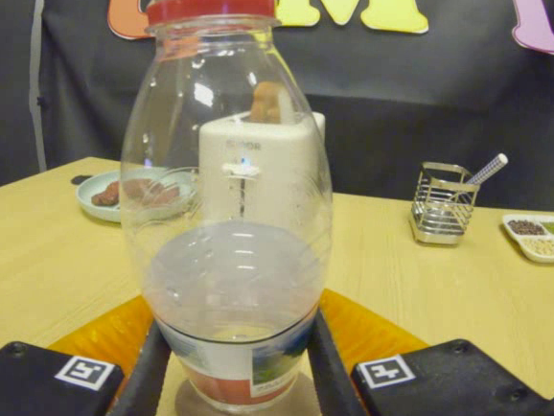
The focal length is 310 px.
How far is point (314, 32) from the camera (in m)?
0.553
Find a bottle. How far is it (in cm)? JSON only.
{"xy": [225, 173], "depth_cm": 7.9}
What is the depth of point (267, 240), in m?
0.085
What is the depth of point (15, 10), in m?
0.711
